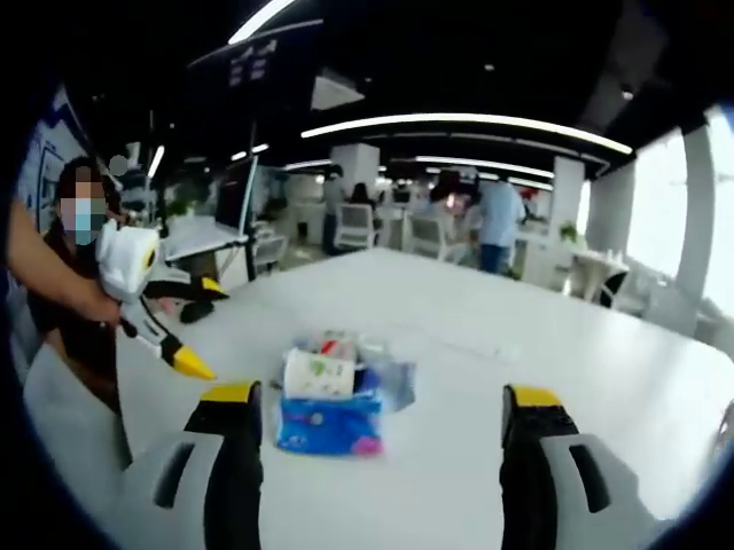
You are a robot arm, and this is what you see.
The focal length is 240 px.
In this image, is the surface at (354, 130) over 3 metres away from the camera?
Yes
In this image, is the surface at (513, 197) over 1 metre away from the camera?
Yes
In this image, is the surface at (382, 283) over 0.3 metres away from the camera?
Yes
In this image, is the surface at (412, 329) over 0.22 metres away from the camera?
Yes
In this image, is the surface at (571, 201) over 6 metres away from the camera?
No
